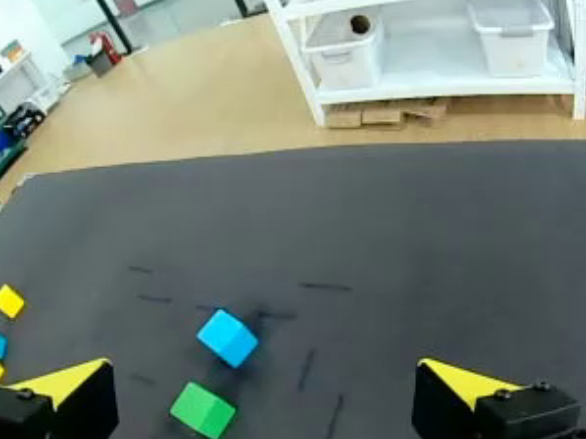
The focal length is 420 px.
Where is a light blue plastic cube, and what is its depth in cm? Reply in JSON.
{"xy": [224, 334], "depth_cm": 30.7}
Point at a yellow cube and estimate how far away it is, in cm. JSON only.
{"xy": [6, 298], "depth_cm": 47.2}
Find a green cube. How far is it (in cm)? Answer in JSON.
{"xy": [198, 406], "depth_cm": 27.0}
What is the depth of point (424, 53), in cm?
158.5
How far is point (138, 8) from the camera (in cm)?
387.6
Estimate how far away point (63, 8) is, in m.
3.97
